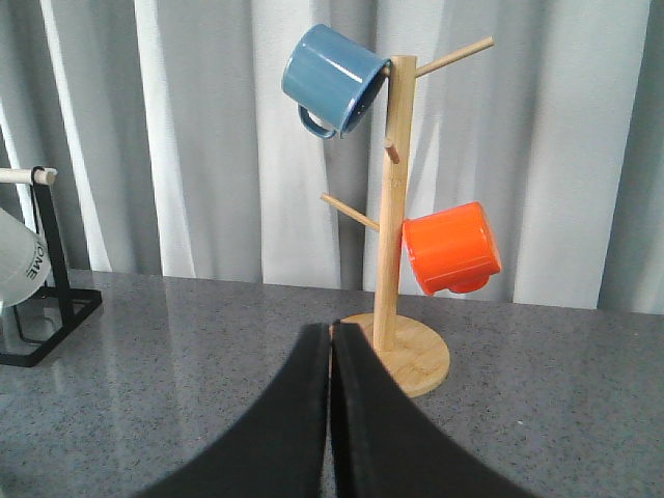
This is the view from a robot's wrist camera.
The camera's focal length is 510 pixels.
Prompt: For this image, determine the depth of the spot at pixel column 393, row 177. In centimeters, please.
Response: 44.8 centimeters

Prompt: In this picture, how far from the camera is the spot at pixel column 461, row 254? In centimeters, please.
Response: 43.6 centimeters

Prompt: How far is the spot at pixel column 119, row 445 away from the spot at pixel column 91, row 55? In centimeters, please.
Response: 44.8 centimeters

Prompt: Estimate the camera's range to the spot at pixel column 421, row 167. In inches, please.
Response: 22.5 inches

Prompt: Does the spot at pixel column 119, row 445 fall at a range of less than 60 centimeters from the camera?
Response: Yes

